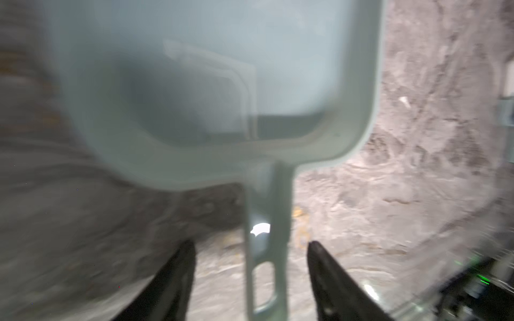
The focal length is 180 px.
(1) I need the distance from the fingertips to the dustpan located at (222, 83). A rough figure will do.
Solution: 3 inches
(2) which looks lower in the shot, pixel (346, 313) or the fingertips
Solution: pixel (346, 313)
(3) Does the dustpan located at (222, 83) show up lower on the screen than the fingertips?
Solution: no
